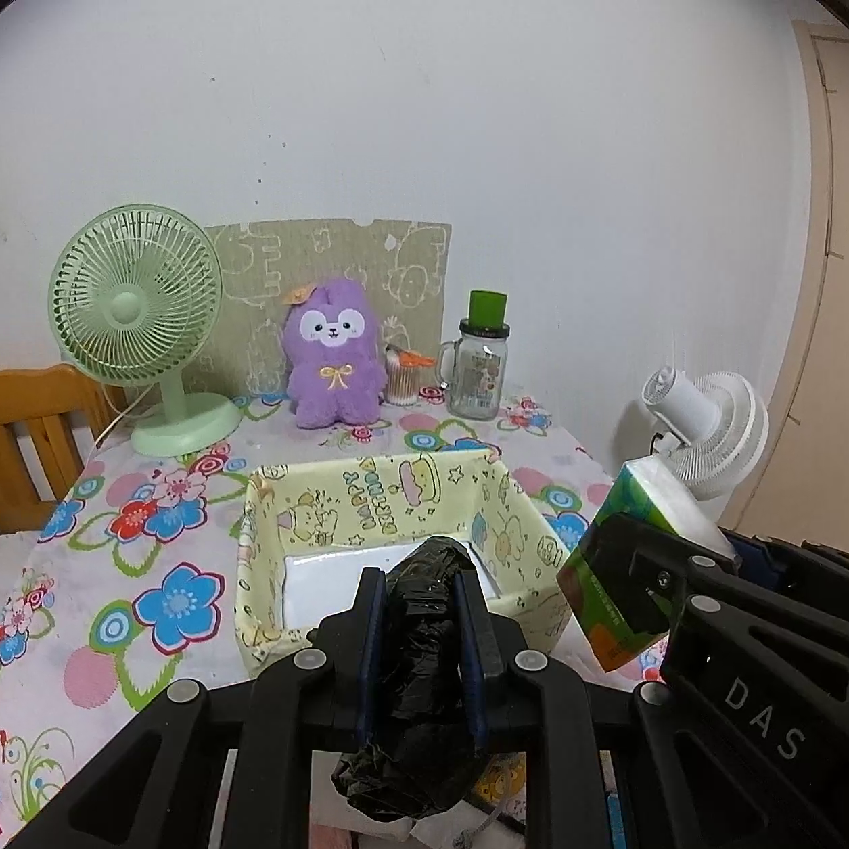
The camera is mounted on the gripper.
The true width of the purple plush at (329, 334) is 0.127 meters.
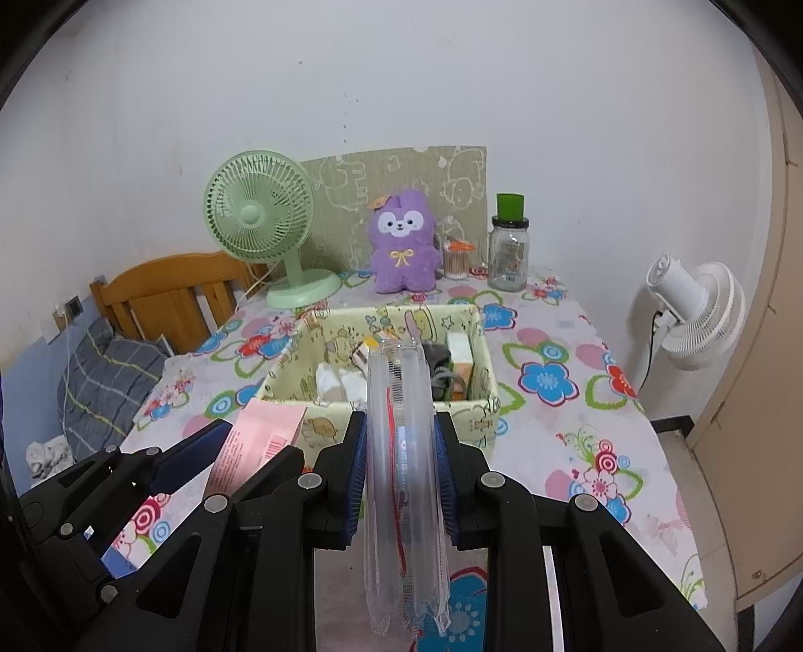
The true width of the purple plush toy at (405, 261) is 0.123 meters.
